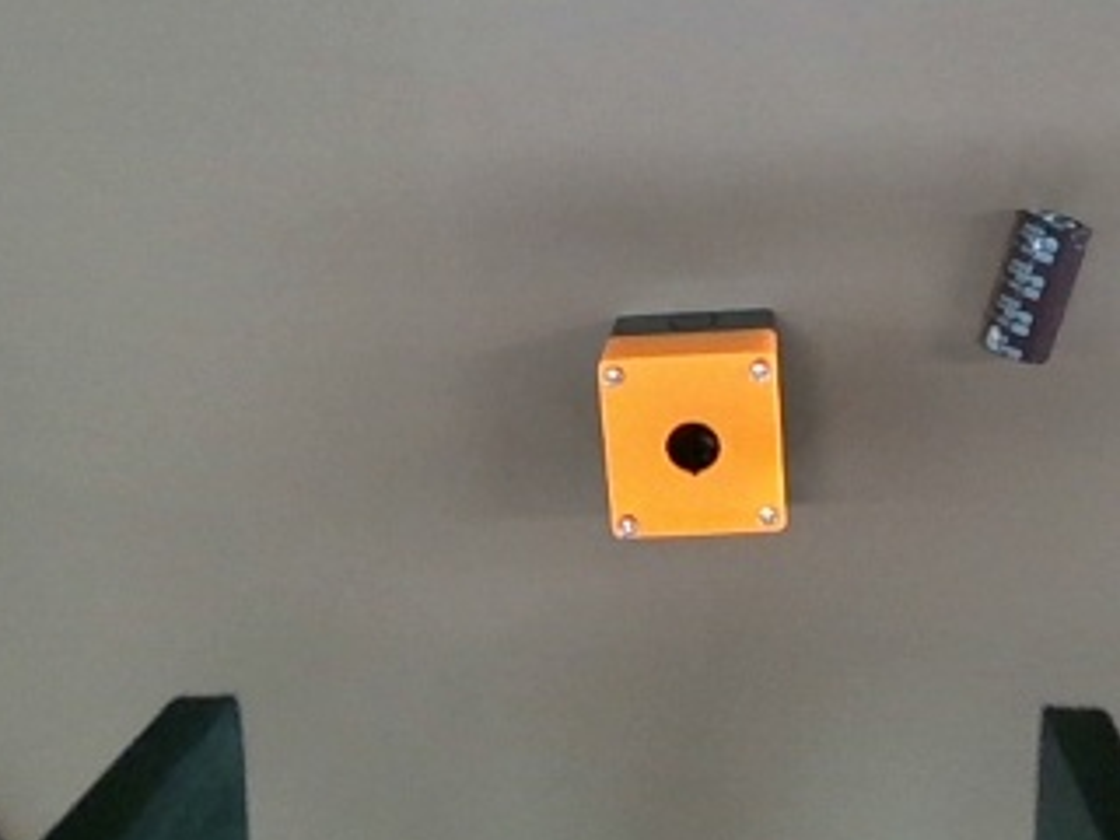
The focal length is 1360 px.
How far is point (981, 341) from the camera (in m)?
0.604
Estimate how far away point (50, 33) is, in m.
0.574
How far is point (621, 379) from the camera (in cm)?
54.6
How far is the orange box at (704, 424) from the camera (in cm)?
55.2
